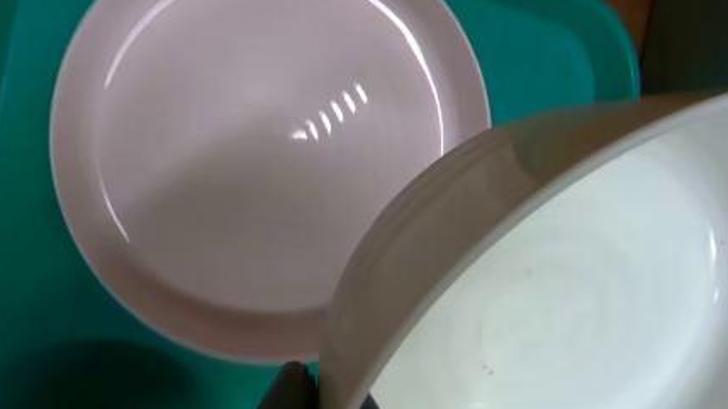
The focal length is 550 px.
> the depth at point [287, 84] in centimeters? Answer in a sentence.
Along the camera's viewing axis, point [287, 84] is 24.2 centimeters out.
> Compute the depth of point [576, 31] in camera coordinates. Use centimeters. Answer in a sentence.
The camera sees point [576, 31] at a depth of 28.1 centimeters.
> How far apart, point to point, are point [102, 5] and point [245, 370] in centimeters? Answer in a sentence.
The estimated distance from point [245, 370] to point [102, 5] is 16.7 centimeters.
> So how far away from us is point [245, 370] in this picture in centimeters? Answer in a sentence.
Measured from the camera, point [245, 370] is 25.2 centimeters away.
